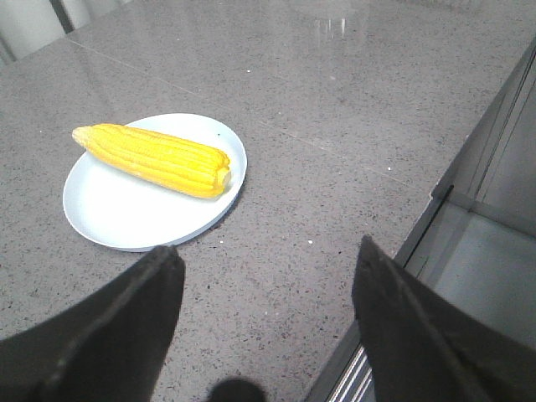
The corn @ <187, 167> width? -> 47 mm
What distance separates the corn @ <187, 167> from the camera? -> 380 mm
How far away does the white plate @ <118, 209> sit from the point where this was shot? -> 409 mm
